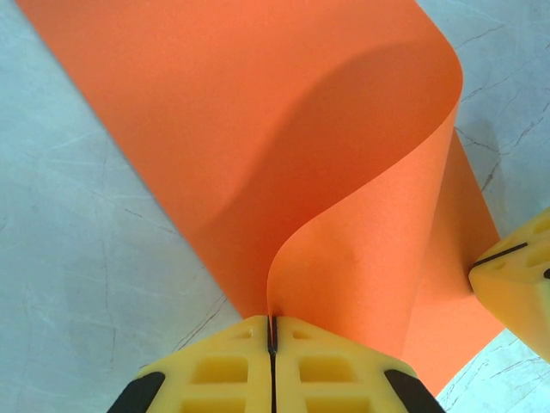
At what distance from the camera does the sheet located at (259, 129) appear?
About 95 mm
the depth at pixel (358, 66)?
About 102 mm
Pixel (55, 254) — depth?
About 84 mm
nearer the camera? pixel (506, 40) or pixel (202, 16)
Pixel (202, 16)
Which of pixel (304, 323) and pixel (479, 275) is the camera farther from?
Pixel (479, 275)
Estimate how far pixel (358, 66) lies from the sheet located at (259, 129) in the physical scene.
About 37 mm
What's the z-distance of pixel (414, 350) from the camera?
About 122 mm
